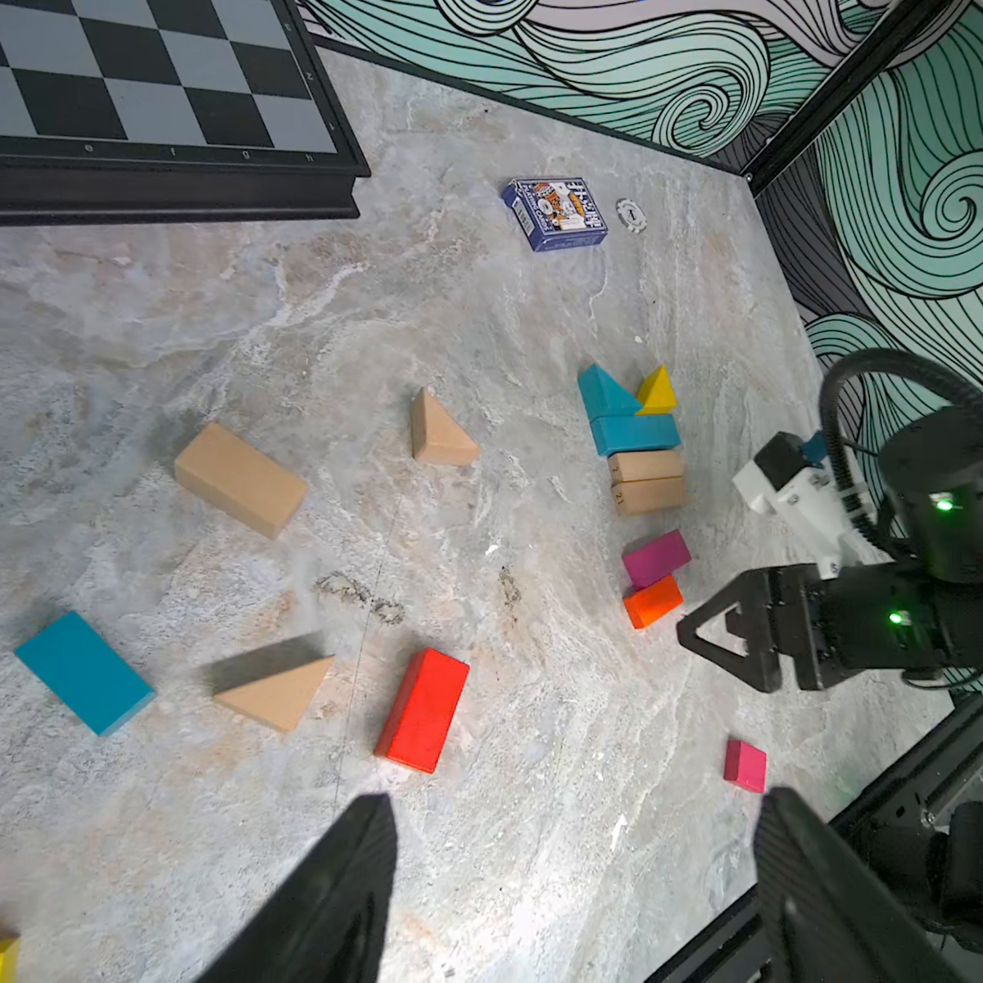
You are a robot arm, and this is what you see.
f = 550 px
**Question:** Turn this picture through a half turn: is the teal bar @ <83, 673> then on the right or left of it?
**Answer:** Right

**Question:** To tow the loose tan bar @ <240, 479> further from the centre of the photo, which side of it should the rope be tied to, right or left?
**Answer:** Left

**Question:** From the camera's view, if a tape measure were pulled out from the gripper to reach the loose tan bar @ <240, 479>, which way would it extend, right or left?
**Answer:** Left

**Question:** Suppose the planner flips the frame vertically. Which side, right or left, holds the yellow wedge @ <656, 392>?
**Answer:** Right

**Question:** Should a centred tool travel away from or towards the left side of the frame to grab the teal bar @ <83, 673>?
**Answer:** Towards

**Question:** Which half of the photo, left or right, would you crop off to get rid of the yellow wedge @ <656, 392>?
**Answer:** Right

